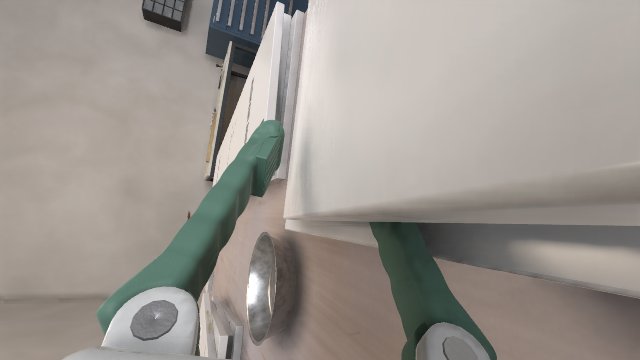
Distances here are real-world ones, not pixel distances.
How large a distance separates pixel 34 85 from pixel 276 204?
2.705 m

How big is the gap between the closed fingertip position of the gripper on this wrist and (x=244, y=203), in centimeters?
6.4

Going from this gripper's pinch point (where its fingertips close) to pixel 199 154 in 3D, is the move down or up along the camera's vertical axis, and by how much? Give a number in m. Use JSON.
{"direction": "up", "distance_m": 0.220}

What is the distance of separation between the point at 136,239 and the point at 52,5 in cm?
196.5

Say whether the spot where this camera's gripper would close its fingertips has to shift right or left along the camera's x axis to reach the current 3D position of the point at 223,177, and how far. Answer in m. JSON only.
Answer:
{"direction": "left", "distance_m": 0.038}

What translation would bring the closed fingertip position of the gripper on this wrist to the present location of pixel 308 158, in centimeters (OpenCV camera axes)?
(-0.3, 0.6, -3.6)

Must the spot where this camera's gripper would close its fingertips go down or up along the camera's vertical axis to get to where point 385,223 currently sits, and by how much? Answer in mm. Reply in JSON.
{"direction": "down", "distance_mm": 36}

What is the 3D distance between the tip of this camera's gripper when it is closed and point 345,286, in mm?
169

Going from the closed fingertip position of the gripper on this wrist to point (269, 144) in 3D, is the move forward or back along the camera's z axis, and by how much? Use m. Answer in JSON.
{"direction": "back", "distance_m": 0.029}

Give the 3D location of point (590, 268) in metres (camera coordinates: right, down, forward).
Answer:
(0.077, 0.025, 0.079)

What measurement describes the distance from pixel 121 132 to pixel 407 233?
2811mm

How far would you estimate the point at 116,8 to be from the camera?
93.01 inches

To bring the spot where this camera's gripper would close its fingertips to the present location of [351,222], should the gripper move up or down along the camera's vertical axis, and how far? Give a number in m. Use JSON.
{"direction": "down", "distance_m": 0.046}

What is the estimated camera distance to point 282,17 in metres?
0.587

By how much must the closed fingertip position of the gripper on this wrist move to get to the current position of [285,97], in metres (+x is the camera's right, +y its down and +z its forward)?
(-0.065, -0.146, 0.367)

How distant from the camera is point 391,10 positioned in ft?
0.166

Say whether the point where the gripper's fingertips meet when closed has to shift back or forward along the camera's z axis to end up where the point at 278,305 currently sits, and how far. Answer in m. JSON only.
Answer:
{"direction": "forward", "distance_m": 0.189}

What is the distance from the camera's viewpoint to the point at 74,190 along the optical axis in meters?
2.151

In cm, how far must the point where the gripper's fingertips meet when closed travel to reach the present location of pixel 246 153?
5.2

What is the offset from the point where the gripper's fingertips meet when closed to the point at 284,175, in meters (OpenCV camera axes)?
(-0.063, 0.008, 0.340)
